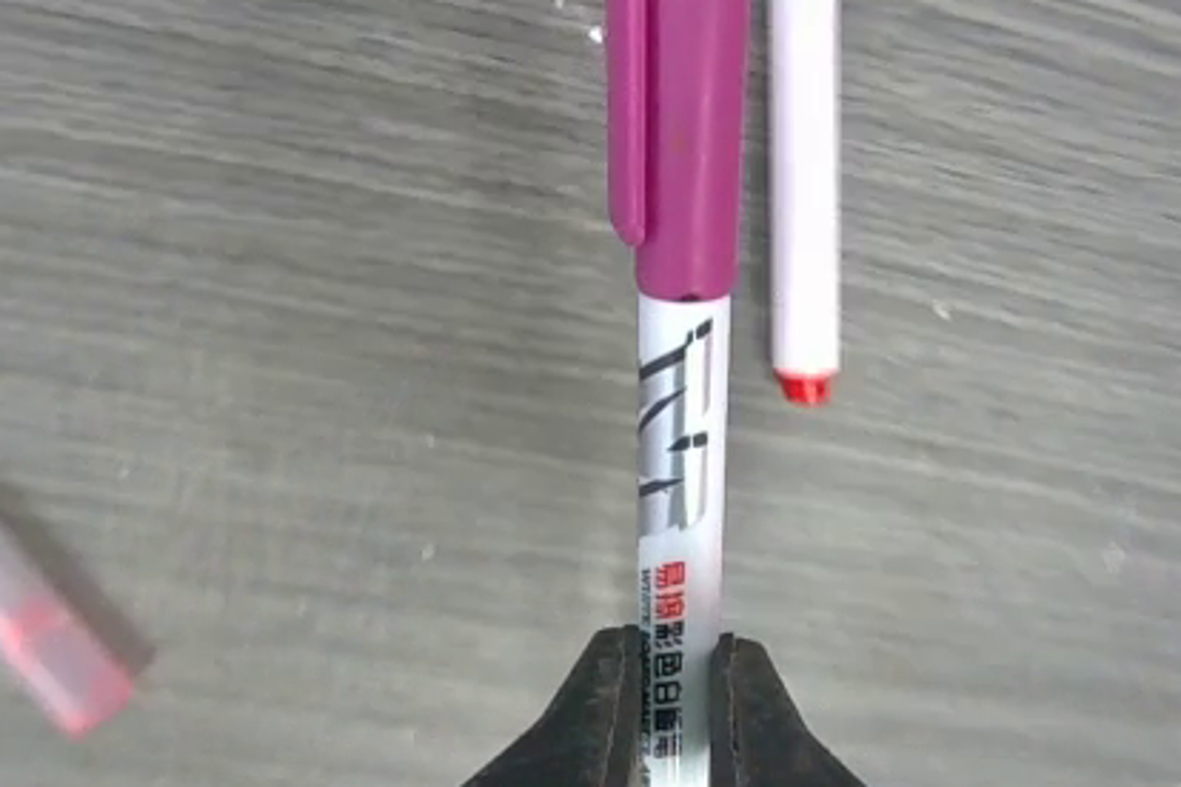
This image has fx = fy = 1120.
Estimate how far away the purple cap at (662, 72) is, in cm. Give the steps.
Physical size: about 1.3 cm
Edges: (609, 70), (743, 77)
Size in pixels = sqrt((743 - 609)^2 + (77 - 70)^2) = 134 px
Distance = focal length * physical size / size in pixels = 1120 * 1.3 / 134 = 10.9 cm
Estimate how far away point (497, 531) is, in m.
0.182
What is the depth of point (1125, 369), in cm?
18.1
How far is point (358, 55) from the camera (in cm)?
15.3
